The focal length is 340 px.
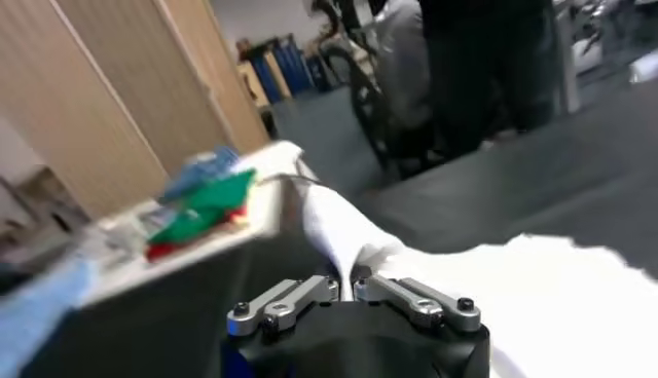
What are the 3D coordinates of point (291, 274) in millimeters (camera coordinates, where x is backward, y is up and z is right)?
(-476, -119, -55)

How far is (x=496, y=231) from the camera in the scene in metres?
0.351

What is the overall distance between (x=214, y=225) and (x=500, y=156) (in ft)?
1.905

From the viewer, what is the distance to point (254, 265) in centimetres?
54.3

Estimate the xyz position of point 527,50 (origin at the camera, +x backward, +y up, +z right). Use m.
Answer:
(-1.002, 0.418, 0.591)

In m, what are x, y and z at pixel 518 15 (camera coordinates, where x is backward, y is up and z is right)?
(-0.969, 0.505, 0.545)

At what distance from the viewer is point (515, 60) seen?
1.026 m

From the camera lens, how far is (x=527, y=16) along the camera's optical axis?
96.5 cm

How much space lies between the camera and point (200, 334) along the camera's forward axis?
47.4 cm

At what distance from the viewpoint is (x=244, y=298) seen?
486mm

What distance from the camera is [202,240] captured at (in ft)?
2.386

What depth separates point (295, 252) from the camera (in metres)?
0.517

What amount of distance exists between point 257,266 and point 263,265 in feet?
0.043

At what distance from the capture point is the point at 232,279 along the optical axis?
54.1 centimetres

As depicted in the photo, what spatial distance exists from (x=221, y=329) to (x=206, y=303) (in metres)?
0.085
